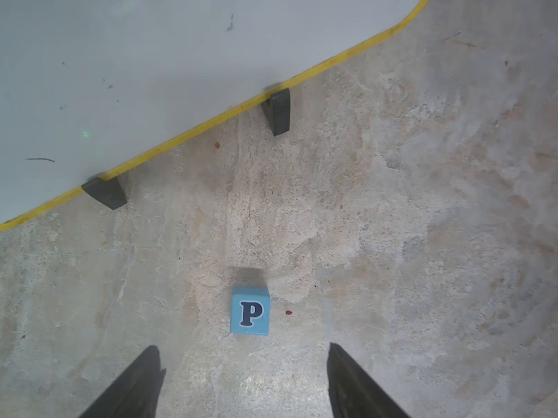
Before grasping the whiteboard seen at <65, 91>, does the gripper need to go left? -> Yes
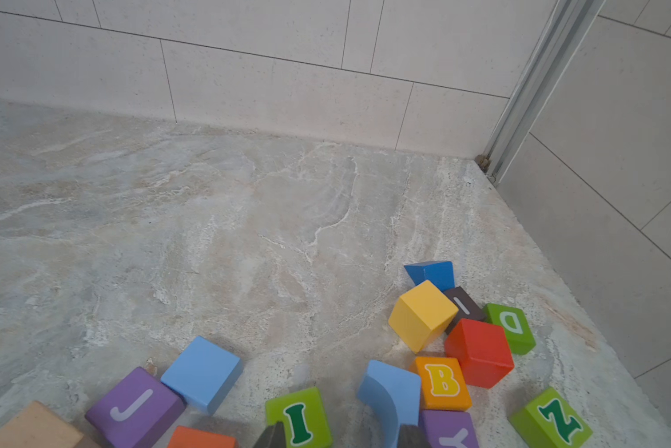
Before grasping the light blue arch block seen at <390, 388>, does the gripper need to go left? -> No
